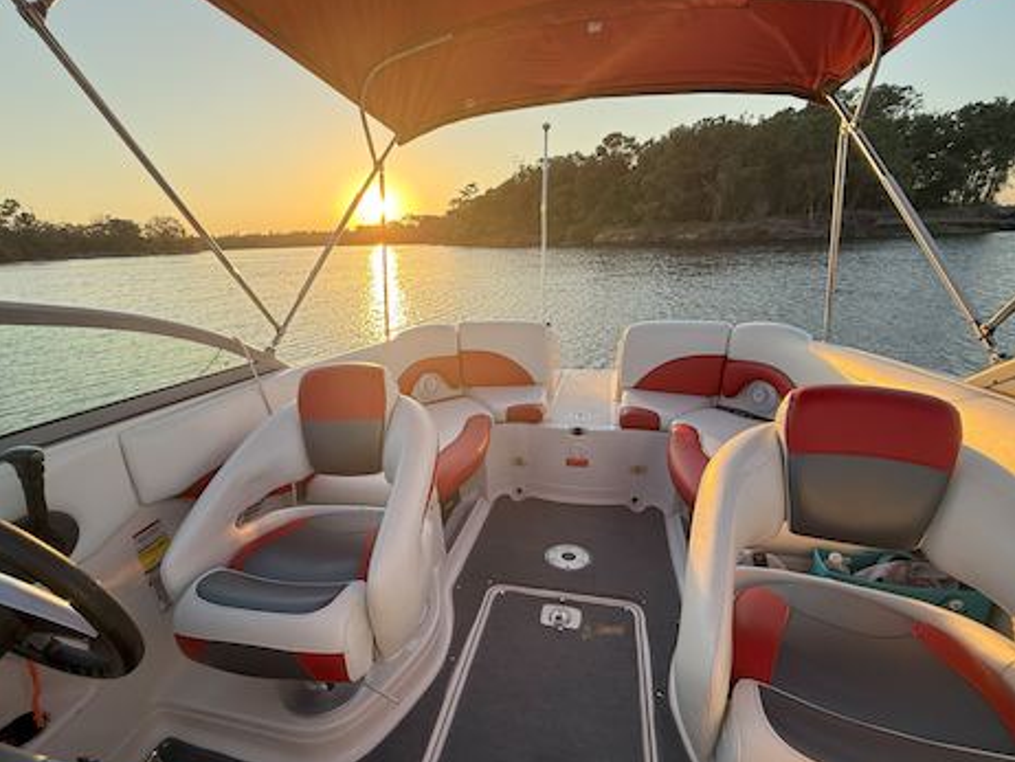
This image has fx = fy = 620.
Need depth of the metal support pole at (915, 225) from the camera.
152.1cm
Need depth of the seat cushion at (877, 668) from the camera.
87.3cm
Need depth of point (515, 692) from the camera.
116.9cm
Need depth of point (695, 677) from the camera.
78.1cm
